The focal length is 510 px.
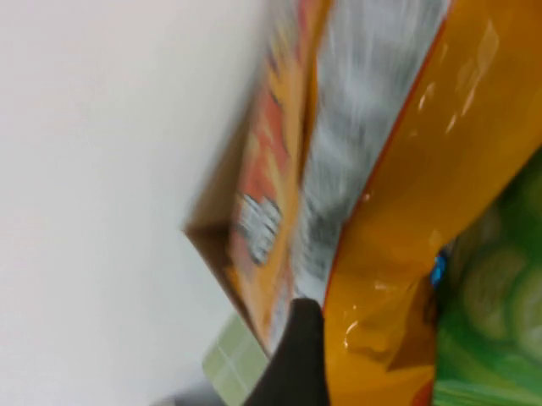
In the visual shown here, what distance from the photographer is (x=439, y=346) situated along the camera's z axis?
184 millimetres

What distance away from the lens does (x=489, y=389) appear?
0.172 metres

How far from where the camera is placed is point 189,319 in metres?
0.458

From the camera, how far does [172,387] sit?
1.823ft

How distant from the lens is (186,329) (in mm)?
469

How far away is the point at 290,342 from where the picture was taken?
90mm

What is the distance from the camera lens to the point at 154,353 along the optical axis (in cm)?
47.8

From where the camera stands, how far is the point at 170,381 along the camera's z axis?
0.538 m
